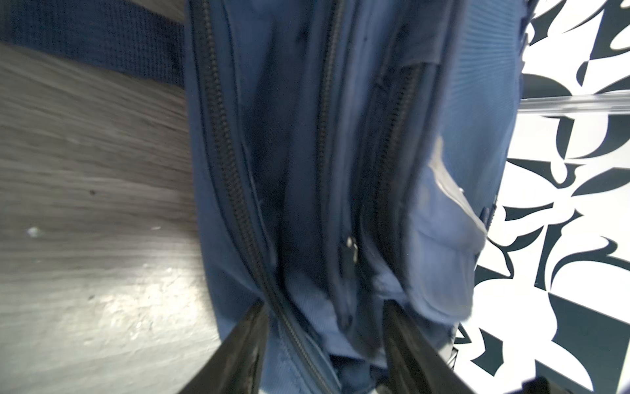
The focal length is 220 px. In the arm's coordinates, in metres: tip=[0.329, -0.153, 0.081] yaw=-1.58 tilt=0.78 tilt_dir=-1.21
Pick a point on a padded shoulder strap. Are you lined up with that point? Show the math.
Padded shoulder strap: at (112, 34)
Going straight down, the gripper lands at: (247, 258)
Gap right in the image: about -0.048 m
Gap up in the image: about 0.107 m
Image right, in the arm's axes = (cos(yaw), sin(yaw)) = (cos(-1.58), sin(-1.58)) = (-0.009, -1.000)
Image up, in the arm's axes = (-sin(yaw), cos(yaw)) = (1.000, -0.009)
Move = gap right * image right + gap up * image up = -0.048 * (-0.009, -1.000) + 0.107 * (1.000, -0.009) = (0.107, 0.047) m
Goal = tip + move = (0.329, -0.153) + (0.107, 0.047) = (0.436, -0.106) m
Length of the move = sqrt(0.107^2 + 0.047^2) = 0.117 m
Lined up (within 0.02 m)? 0.117 >= 0.02, so no
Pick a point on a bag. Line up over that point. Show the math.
Bag: at (353, 104)
Going straight down, the gripper lands at: (247, 258)
Gap right in the image: about 0.003 m
Gap up in the image: about 0.080 m
Image right, in the arm's axes = (cos(yaw), sin(yaw)) = (cos(-1.58), sin(-1.58)) = (-0.009, -1.000)
Image up, in the arm's axes = (-sin(yaw), cos(yaw)) = (1.000, -0.009)
Move = gap right * image right + gap up * image up = 0.003 * (-0.009, -1.000) + 0.080 * (1.000, -0.009) = (0.080, -0.004) m
Goal = tip + move = (0.329, -0.153) + (0.080, -0.004) = (0.409, -0.157) m
Length of the move = sqrt(0.080^2 + (-0.004)^2) = 0.080 m
Lined up before the move (within 0.02 m)? 0.080 >= 0.02, so no
